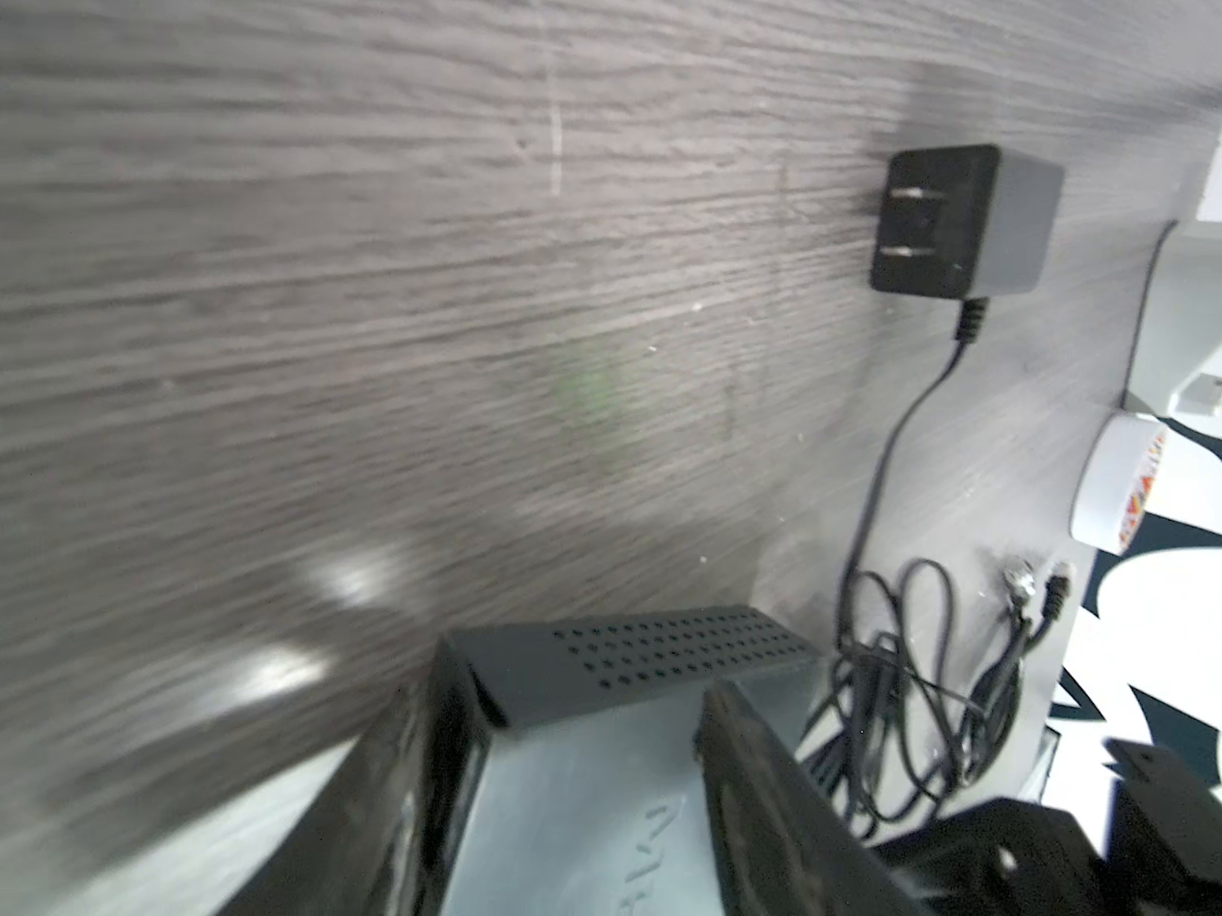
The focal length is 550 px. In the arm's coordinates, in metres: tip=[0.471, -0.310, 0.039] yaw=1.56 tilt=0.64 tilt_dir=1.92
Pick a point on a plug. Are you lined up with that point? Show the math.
Plug: at (971, 199)
Spot straight below the gripper: (558, 722)
Gap right in the picture ~ 0.115 m
Gap up in the picture ~ 0.084 m
Picture right, in the arm's axes = (cos(yaw), sin(yaw)) = (cos(1.56), sin(1.56)) = (0.011, 1.000)
Picture up, in the arm's axes = (-sin(yaw), cos(yaw)) = (-1.000, 0.011)
Move = gap right * picture right + gap up * picture up = 0.115 * (0.011, 1.000) + 0.084 * (-1.000, 0.011) = (-0.083, 0.116) m
Target = tip + move = (0.471, -0.310) + (-0.083, 0.116) = (0.388, -0.194) m
Length of the move = sqrt((-0.083)**2 + 0.116**2) = 0.143 m
Lined up (within 0.02 m)? 0.143 >= 0.02, so no
